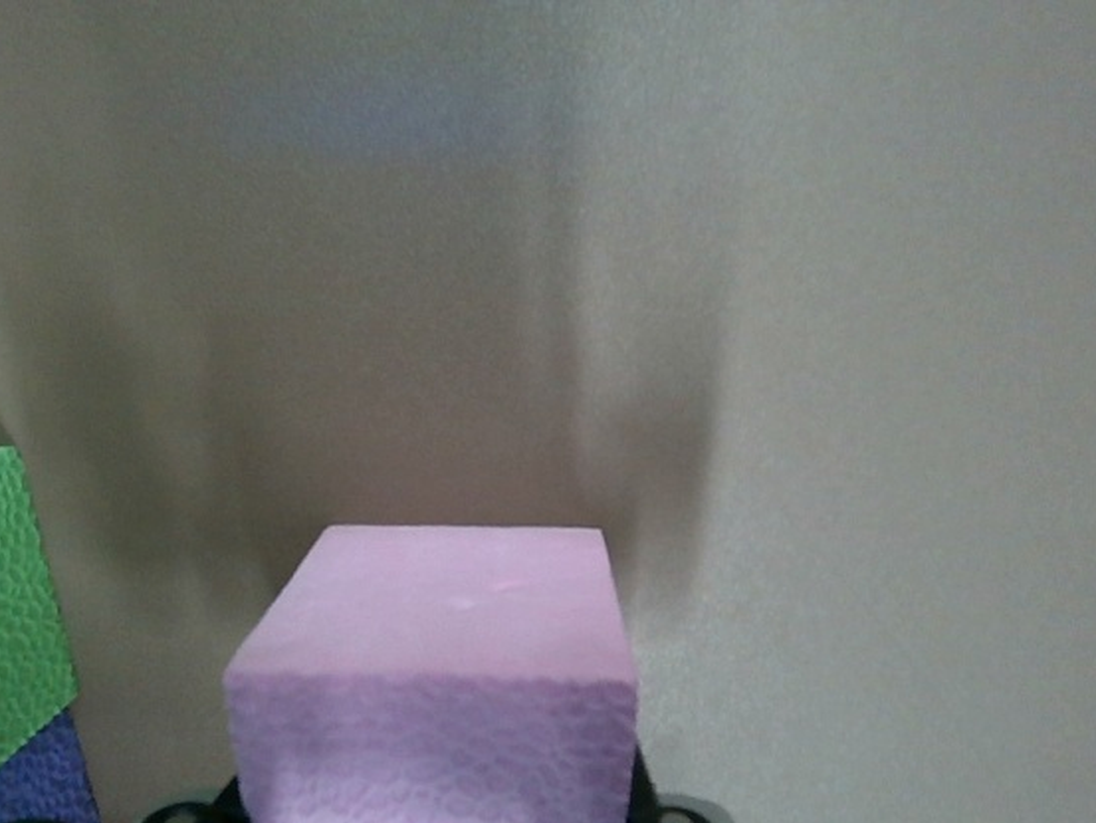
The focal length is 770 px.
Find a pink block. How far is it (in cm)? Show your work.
Position in the image: (433, 693)
Endpoints: (232, 738), (635, 738)
Apparent size = 635 - 232 = 403 px
True size ≈ 6.0 cm
Distance = focal length · true size / apparent size = 770 · 6.0 / 403 = 11.5 cm
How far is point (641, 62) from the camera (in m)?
0.14
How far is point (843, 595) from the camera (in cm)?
16.8
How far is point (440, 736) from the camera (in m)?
0.11
